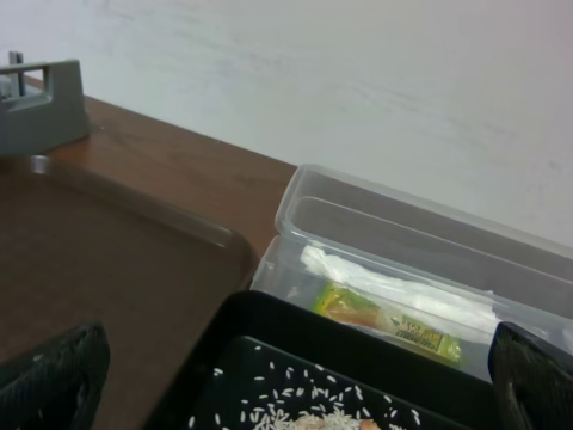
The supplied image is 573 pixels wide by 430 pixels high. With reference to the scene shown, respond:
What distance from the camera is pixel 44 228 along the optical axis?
1.160ft

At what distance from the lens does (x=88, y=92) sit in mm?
648

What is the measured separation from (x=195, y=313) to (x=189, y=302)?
0.042 ft

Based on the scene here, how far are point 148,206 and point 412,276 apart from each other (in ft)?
0.906

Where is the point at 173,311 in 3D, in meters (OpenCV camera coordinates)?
(-0.091, 0.077, 0.314)

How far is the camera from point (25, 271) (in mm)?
308

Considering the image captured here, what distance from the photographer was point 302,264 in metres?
0.284

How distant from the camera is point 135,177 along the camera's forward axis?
1.563ft

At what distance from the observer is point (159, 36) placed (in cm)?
58.2

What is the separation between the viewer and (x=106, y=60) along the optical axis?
2.020 ft

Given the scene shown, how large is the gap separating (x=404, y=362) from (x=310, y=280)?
3.62 inches

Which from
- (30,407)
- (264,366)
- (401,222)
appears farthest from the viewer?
(401,222)

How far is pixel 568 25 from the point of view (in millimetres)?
473

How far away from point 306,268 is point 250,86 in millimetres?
389

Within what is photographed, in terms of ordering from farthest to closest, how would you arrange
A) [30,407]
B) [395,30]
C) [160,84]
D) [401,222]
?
[160,84] → [395,30] → [401,222] → [30,407]

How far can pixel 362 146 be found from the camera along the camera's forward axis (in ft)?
1.953

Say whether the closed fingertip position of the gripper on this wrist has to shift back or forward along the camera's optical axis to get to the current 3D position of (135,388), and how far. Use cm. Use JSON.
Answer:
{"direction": "forward", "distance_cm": 15.7}

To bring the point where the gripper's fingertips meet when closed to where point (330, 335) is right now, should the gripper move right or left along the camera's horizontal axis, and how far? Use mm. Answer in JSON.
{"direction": "right", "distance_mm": 32}

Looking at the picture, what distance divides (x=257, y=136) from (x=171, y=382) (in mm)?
457

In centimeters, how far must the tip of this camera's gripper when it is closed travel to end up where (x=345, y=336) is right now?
20.9

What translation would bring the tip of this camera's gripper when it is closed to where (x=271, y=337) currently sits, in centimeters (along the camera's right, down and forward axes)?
(-1.3, 6.3, 21.3)

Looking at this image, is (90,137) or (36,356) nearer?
(36,356)

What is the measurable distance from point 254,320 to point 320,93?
38.1 cm

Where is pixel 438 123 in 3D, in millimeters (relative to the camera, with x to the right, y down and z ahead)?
(222, -133, 557)

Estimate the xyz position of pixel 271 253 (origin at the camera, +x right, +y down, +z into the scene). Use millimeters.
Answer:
(-15, 40, 397)

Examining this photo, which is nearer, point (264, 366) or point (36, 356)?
point (36, 356)

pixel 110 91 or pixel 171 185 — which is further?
pixel 110 91
